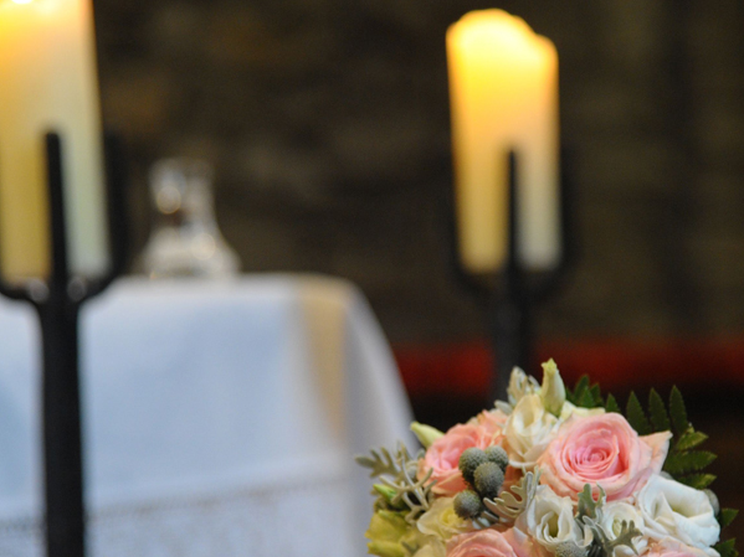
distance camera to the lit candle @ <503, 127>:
1.8 meters
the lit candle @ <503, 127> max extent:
0.2 meters
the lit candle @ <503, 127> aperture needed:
0.1 meters
